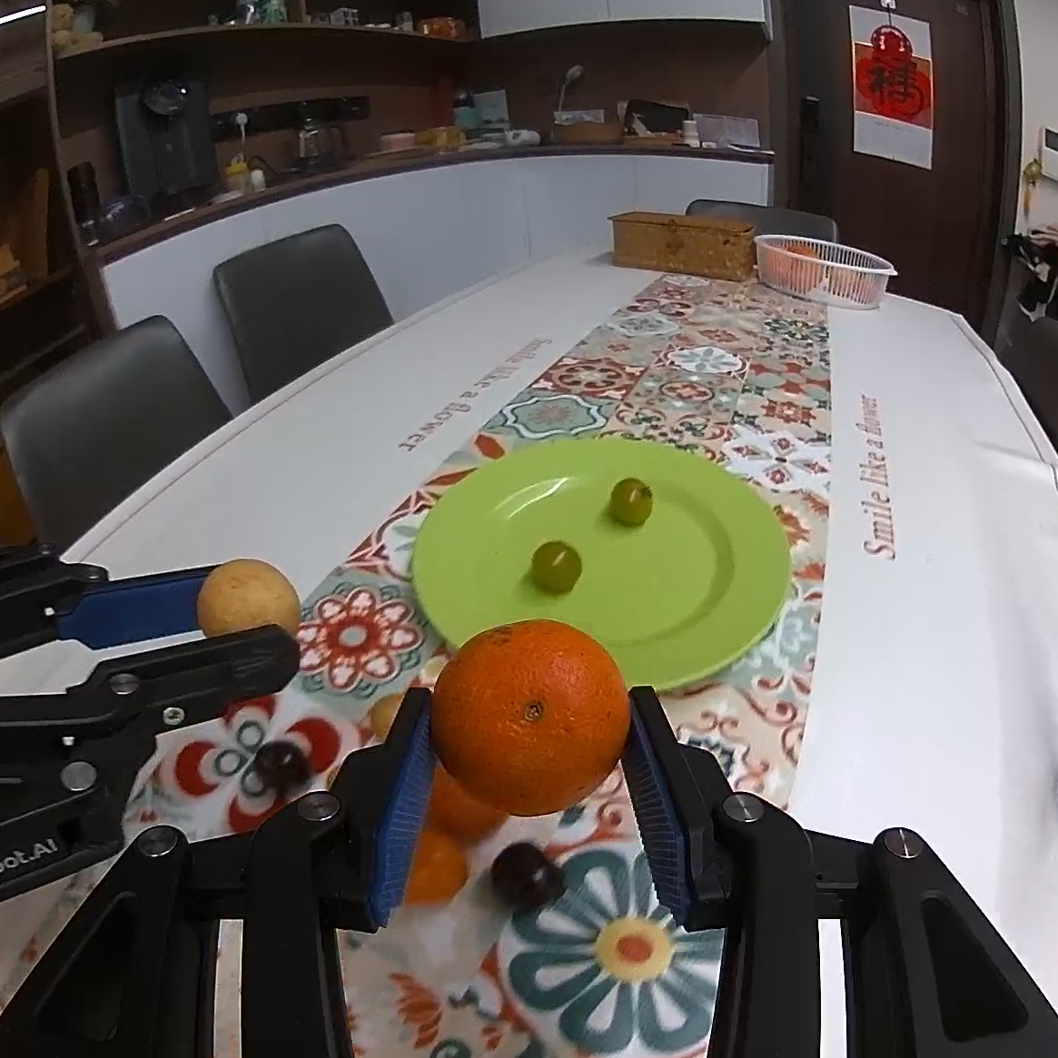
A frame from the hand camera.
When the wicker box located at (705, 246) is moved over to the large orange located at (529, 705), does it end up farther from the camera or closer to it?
closer

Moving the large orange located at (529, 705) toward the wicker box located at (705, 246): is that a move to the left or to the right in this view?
right

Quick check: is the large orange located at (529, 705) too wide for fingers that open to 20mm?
yes

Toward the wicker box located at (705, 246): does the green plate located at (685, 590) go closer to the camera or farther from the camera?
farther

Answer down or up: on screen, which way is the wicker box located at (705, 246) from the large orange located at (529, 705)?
up

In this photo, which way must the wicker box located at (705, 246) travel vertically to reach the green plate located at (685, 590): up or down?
down

